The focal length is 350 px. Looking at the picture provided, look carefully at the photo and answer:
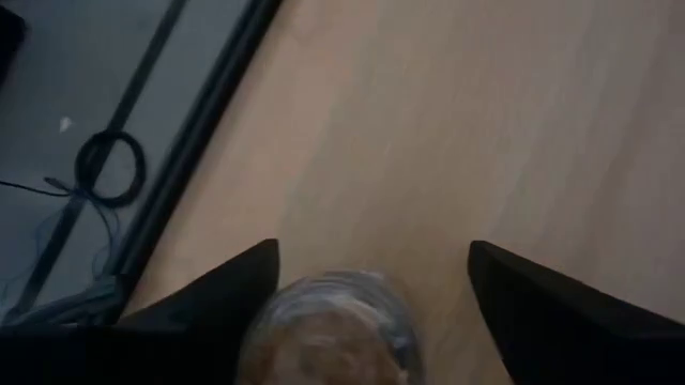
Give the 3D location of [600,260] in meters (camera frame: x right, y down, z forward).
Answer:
(0.086, 0.022, 0.115)

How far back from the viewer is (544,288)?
7.3cm

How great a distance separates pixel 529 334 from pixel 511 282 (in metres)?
0.01

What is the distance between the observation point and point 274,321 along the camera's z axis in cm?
8.1

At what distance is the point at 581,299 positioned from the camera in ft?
0.22

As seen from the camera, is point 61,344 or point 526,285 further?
point 526,285

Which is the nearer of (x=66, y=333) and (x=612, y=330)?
(x=66, y=333)

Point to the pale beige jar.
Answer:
(325,334)

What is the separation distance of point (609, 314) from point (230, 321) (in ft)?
0.23

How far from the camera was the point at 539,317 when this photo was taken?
0.241ft

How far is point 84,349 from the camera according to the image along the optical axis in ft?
0.12

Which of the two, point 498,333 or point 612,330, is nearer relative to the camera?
point 612,330

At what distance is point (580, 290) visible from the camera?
2.82 inches

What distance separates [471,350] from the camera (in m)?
0.12

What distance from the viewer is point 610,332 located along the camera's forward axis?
0.186ft

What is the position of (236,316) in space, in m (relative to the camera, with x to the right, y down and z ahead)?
(-0.023, 0.026, 0.074)

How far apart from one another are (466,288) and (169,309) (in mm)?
97

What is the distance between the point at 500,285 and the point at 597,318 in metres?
0.03
